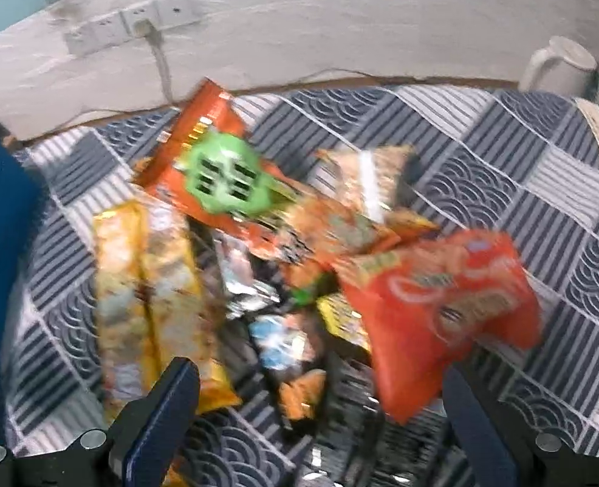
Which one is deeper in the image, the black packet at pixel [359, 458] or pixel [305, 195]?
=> pixel [305, 195]
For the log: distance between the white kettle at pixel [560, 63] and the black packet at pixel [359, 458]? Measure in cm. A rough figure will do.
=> 82 cm
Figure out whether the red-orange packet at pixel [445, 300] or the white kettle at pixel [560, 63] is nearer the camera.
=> the red-orange packet
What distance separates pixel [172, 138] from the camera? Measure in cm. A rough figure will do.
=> 23 cm
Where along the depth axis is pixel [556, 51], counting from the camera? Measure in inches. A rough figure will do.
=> 23 in
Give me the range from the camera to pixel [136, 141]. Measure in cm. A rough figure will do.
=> 33 cm
